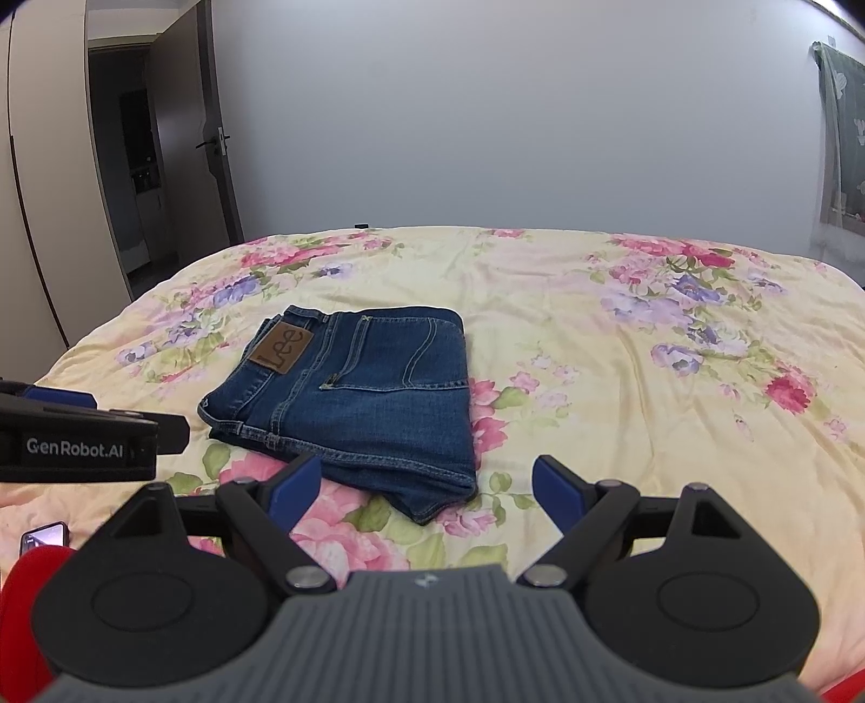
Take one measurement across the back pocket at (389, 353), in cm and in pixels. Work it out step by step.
True span: about 12.7 cm
Endpoints: (348, 352), (465, 356)
Span in the image = sqrt((465 - 348)^2 + (356 - 352)^2) = 117 px
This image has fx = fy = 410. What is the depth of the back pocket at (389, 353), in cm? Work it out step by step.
Depth = focal length * true span / span in the image = 410 * 12.7 / 117 = 44.5 cm
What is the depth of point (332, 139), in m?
1.864
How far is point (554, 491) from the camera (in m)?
0.117
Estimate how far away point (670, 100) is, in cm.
126.9
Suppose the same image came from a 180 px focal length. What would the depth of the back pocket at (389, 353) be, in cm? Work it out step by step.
Depth = focal length * true span / span in the image = 180 * 12.7 / 117 = 19.5 cm
